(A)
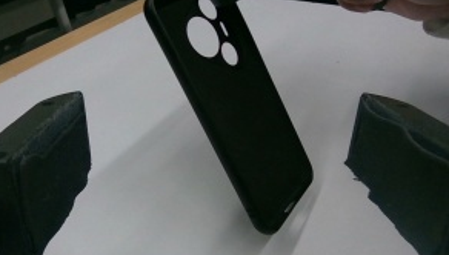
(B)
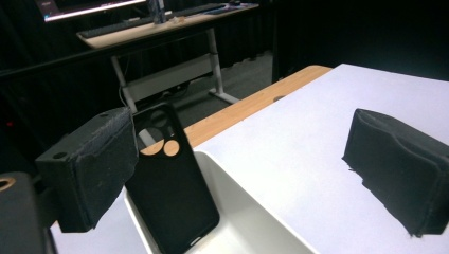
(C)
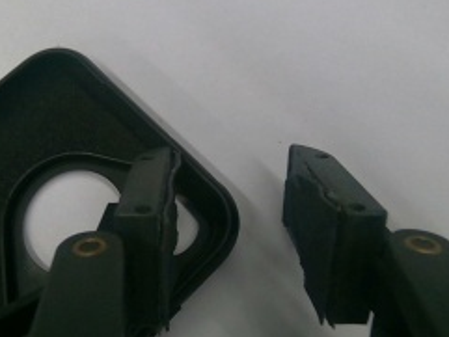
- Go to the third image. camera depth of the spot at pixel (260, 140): 0.119 metres
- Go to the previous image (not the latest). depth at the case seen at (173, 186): 0.253 metres
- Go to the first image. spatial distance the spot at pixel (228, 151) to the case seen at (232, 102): 0.034 metres
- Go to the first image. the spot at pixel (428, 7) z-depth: 0.241 metres
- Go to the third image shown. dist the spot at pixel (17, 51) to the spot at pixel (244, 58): 0.074 metres
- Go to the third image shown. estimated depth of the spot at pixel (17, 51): 0.125 metres
